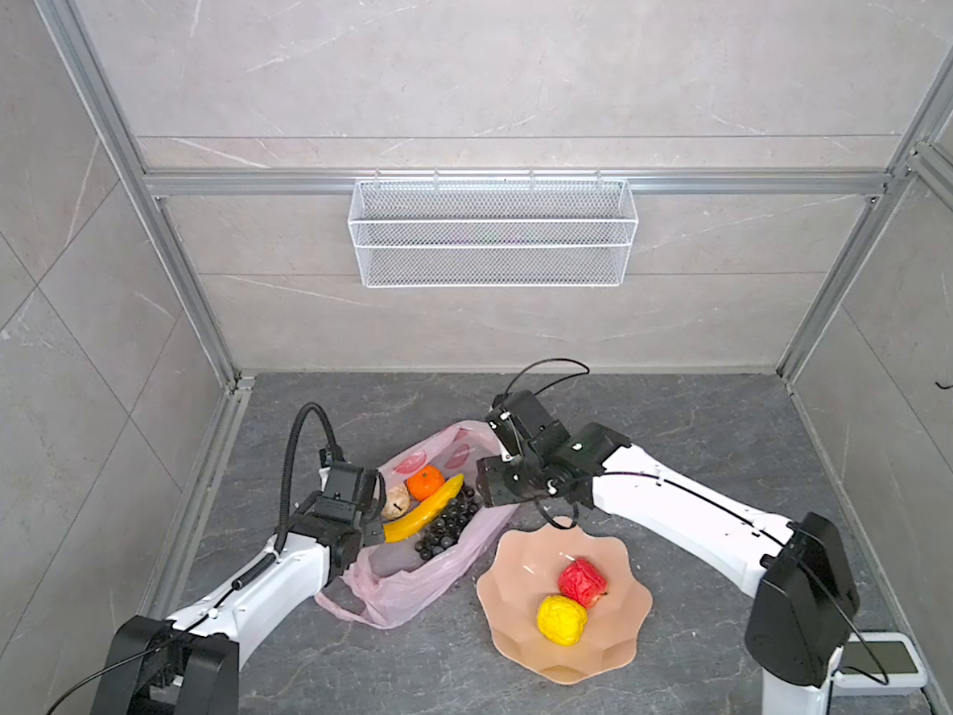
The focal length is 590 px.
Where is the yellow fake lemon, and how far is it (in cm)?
(559, 616), 83.8 cm
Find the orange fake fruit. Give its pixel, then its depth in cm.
(424, 481), 100.1 cm
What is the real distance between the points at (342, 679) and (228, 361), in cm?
71.0
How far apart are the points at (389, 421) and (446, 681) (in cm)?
50.6
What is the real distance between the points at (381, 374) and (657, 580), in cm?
67.5
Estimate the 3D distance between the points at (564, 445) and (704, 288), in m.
0.642
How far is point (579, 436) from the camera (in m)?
0.634
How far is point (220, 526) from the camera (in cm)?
100.7
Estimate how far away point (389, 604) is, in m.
0.859
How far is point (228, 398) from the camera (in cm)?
125.7
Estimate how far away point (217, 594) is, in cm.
51.1
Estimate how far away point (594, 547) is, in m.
0.934
